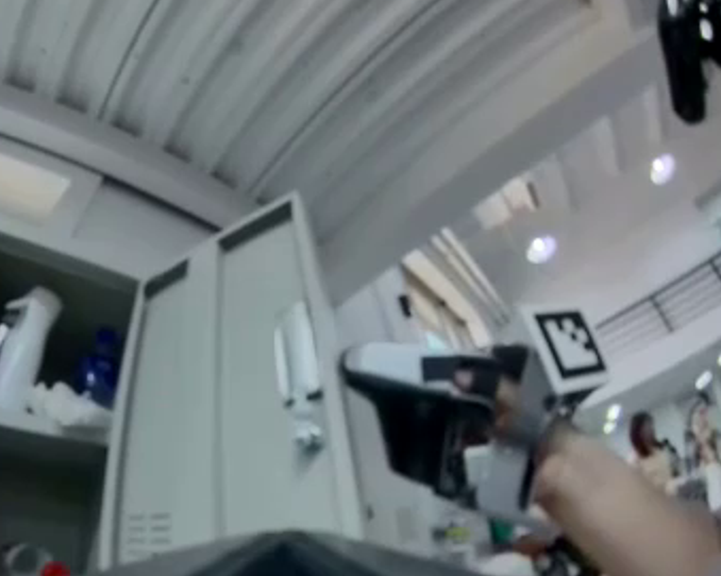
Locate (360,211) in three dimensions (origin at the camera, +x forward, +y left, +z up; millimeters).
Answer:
(1718, -5, 395)

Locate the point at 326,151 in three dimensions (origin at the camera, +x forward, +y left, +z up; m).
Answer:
(1.472, 0.134, 0.620)

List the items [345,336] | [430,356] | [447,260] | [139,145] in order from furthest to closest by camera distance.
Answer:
1. [447,260]
2. [345,336]
3. [139,145]
4. [430,356]

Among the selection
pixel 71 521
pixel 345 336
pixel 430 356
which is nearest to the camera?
pixel 430 356

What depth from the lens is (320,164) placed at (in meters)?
1.505

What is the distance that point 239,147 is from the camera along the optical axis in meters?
1.337

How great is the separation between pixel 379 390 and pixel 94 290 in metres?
0.416

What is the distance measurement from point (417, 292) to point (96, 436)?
5109 mm

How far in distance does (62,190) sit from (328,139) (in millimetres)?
1084

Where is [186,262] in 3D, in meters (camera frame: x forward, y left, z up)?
(0.370, 0.214, 0.041)

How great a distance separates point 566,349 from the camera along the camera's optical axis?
0.202m

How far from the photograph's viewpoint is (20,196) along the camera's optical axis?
0.796 metres

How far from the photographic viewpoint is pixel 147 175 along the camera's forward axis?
1082 mm

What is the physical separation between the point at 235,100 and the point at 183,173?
0.356 meters

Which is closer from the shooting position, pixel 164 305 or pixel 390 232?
pixel 164 305

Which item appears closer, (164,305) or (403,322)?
(164,305)

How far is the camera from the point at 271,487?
0.599 feet

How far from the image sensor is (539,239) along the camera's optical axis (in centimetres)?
580.4

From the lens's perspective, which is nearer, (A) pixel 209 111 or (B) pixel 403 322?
(A) pixel 209 111

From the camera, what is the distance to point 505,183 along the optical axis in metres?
1.484

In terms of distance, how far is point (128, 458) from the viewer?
0.235 meters

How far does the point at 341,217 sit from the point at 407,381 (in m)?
1.613

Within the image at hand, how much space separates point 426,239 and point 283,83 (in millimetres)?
928
